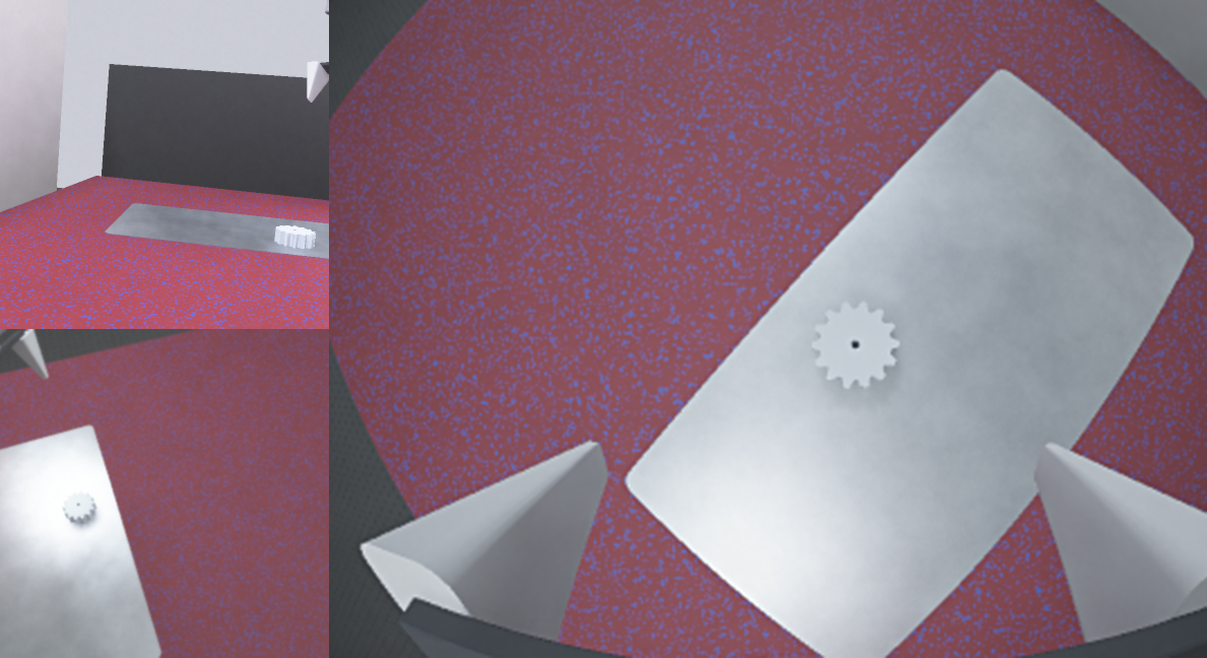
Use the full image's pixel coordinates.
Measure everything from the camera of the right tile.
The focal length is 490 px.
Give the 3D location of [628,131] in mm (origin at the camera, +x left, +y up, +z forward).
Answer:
(110, 151, 345)

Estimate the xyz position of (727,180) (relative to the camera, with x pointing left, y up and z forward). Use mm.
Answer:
(29, 102, 326)

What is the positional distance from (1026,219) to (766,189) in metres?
0.180

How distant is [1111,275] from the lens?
27.6 centimetres

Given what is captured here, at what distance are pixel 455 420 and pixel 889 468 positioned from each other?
0.332m

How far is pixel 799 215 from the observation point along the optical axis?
314 millimetres

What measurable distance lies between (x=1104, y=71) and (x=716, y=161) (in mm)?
333

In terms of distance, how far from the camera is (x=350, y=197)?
1.311 ft

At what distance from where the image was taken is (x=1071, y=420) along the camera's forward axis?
0.268 m

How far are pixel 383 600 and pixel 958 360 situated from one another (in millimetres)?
2051

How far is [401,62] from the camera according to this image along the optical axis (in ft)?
1.388

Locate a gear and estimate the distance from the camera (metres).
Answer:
(862, 333), 0.279 metres

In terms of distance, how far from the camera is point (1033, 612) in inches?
9.95

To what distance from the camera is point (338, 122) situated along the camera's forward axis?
0.432m

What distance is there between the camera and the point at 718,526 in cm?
29.2
